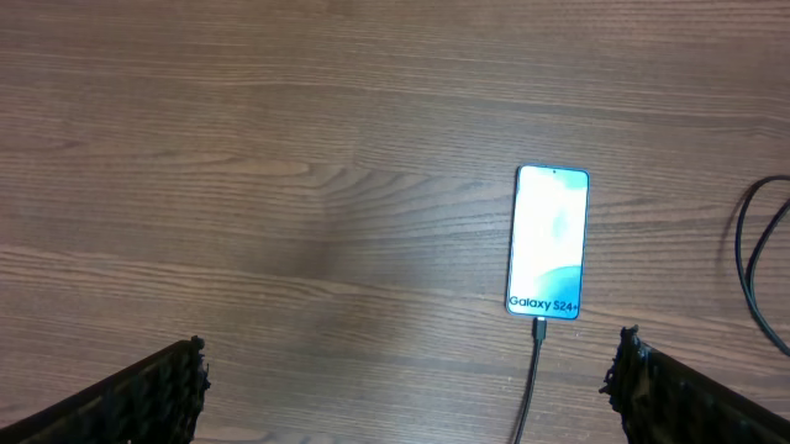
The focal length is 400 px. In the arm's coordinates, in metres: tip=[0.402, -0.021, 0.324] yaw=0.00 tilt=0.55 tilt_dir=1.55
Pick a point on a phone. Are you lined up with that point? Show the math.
Phone: at (552, 186)
Going straight down, the gripper lands at: (390, 284)
Error right in the image ≈ 0.169 m
Error up in the image ≈ 0.104 m
Image right, in the arm's axes = (cos(yaw), sin(yaw)) = (cos(0.00), sin(0.00)) = (1.000, 0.000)
Image up, in the arm's axes = (-sin(yaw), cos(yaw)) = (0.000, 1.000)
Move = error right · image right + error up · image up = 0.169 · (1.000, 0.000) + 0.104 · (0.000, 1.000) = (0.169, 0.104) m
Target = tip + move = (0.402, -0.021) + (0.169, 0.104) = (0.571, 0.083) m
Length of the move = √(0.169² + 0.104²) = 0.198 m
Lined up (within 0.02 m)? 0.198 ≥ 0.02, so no
